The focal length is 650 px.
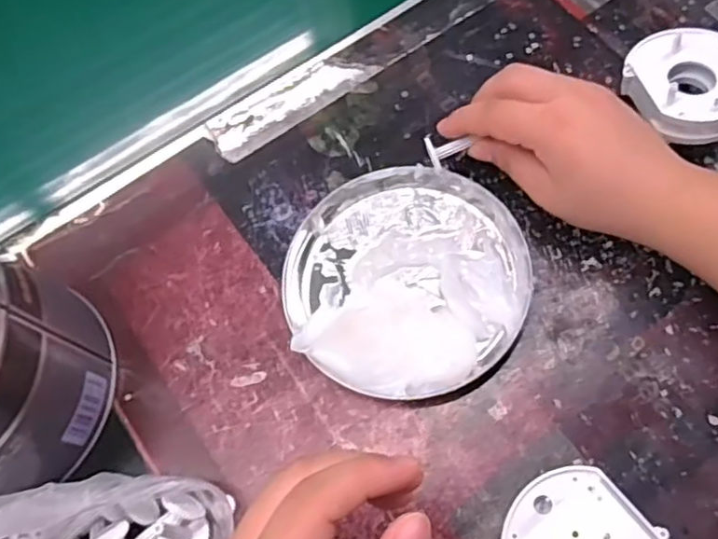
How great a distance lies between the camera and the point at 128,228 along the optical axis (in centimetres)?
39.8

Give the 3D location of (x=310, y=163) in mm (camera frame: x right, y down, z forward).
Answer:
(-27, -63, 396)

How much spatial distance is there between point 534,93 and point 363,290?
0.428 ft

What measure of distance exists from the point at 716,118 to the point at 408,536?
0.869 feet

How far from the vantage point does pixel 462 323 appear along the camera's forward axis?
332 mm

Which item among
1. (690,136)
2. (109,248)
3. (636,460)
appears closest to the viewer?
(636,460)

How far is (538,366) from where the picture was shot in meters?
0.324

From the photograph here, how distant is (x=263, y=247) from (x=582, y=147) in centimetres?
18.2

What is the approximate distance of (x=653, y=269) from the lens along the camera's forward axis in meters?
0.332

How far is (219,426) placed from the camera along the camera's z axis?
340mm

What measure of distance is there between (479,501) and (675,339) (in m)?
0.129

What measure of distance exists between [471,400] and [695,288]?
13.2cm

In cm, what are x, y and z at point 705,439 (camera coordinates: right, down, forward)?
(16.8, 8.3, 29.6)

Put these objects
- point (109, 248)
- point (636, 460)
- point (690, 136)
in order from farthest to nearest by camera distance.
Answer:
point (109, 248) → point (690, 136) → point (636, 460)

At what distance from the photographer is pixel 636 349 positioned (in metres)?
0.319

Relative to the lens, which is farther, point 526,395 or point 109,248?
point 109,248

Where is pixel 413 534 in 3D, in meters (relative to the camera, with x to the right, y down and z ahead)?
(0.018, 0.087, 0.211)

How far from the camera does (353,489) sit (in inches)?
8.23

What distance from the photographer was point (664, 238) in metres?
0.300

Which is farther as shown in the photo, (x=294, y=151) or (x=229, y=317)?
(x=294, y=151)

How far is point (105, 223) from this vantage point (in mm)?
404

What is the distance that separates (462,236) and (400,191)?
4.5cm
